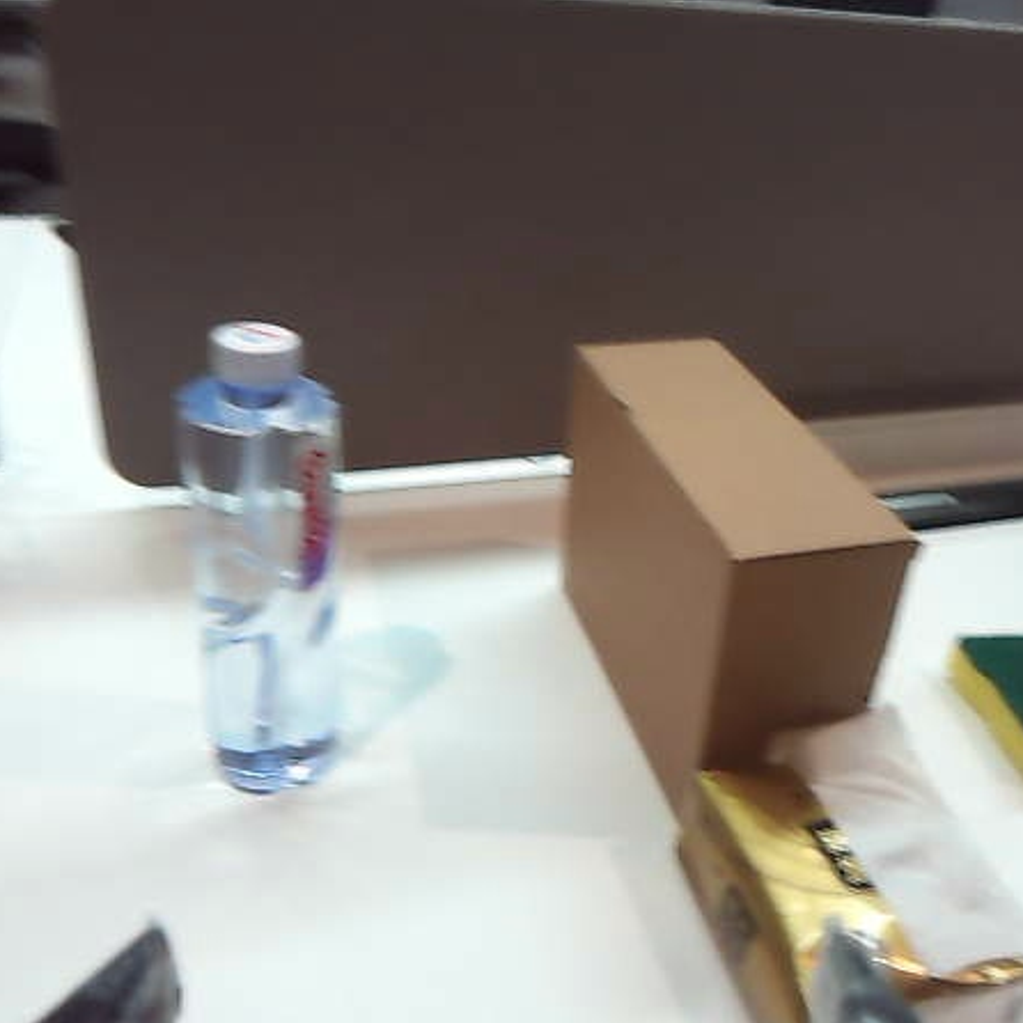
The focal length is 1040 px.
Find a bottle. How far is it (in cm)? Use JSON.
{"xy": [269, 574], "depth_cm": 46.2}
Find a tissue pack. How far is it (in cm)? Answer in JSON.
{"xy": [849, 895], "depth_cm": 42.7}
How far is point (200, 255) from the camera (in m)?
0.649
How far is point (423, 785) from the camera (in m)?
0.545
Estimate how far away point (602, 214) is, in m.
0.721
